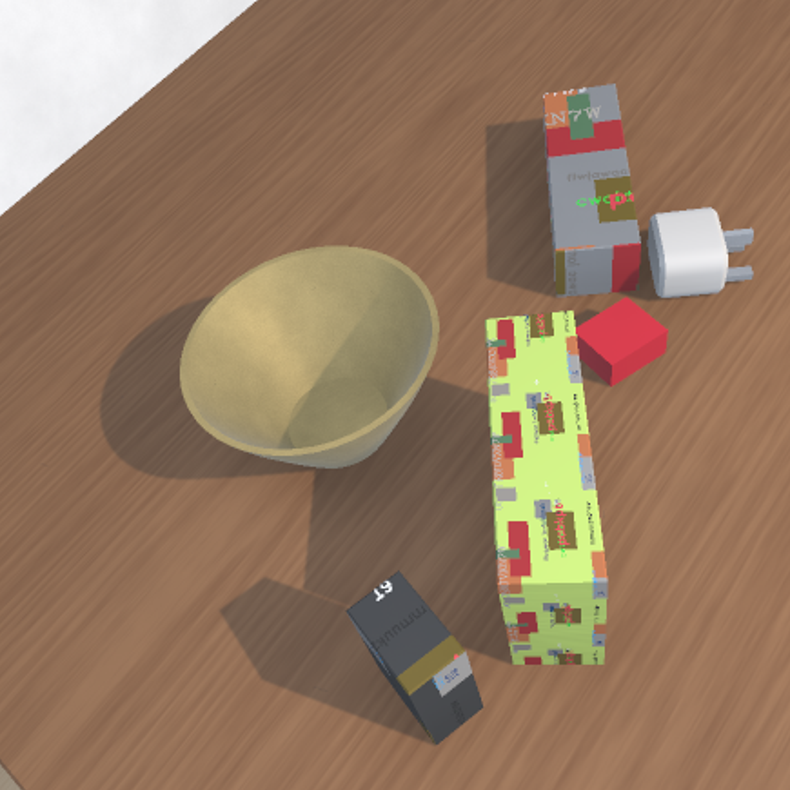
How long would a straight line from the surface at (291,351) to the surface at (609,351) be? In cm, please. 17.4 centimetres.
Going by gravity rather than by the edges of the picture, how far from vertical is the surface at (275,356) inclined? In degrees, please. 28°.
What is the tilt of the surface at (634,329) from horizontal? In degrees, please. 0°.
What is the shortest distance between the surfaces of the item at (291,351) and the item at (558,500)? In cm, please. 2.4 centimetres.
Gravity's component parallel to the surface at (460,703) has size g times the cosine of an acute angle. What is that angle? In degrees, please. 0°.
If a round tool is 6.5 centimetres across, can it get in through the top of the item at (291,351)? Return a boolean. True
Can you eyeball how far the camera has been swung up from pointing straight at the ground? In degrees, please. 37°.
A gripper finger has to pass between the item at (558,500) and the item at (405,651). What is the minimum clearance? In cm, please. 2.2 centimetres.
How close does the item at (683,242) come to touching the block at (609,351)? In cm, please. 2.1 centimetres.
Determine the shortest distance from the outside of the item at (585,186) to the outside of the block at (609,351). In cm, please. 2.0 centimetres.
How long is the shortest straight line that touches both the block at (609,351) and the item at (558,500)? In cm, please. 2.9 centimetres.
